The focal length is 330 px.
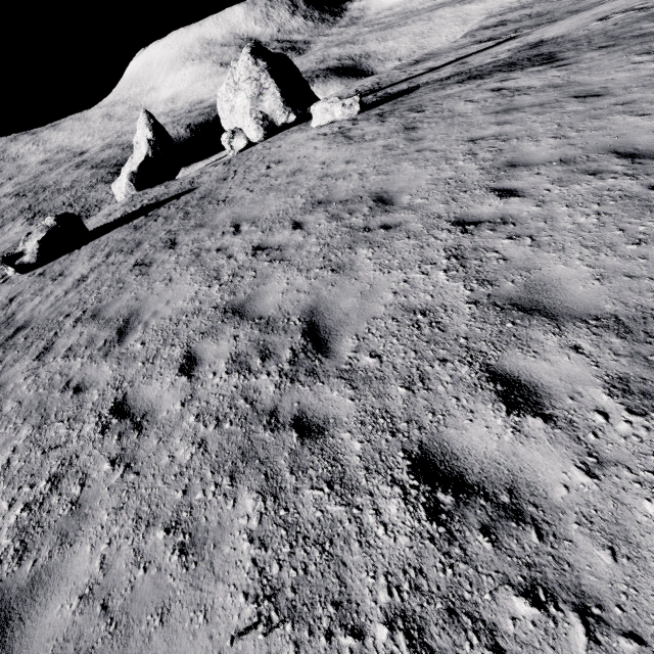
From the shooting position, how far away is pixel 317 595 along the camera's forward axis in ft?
7.57

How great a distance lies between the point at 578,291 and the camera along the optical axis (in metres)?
3.55

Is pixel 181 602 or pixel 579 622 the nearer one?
pixel 579 622

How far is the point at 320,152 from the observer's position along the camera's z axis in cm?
1252

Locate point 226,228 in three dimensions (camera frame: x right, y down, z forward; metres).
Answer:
(-2.76, -2.70, 8.97)

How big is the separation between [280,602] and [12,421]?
5.31 metres

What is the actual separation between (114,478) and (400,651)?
3217 mm

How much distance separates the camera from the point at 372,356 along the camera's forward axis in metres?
3.79

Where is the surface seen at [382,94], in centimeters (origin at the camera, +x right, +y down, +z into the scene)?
(381, -1591, 2238)

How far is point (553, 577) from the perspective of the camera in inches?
79.1

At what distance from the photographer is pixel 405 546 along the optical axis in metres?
2.36

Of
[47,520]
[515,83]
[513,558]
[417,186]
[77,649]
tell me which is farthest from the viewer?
[515,83]

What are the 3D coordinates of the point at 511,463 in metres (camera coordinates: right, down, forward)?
(1.43, 1.06, 2.54)

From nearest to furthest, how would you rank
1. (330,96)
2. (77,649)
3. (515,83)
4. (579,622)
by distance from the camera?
1. (579,622)
2. (77,649)
3. (515,83)
4. (330,96)

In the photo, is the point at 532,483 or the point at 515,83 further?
the point at 515,83

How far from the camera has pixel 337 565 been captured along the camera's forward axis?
2402mm

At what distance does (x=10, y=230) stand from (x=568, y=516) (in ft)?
333

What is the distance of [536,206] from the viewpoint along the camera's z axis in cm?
497

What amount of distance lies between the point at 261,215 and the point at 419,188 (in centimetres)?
424

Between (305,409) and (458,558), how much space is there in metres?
1.86

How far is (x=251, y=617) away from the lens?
2322 mm

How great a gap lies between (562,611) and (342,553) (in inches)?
53.8

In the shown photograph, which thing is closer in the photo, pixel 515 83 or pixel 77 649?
pixel 77 649
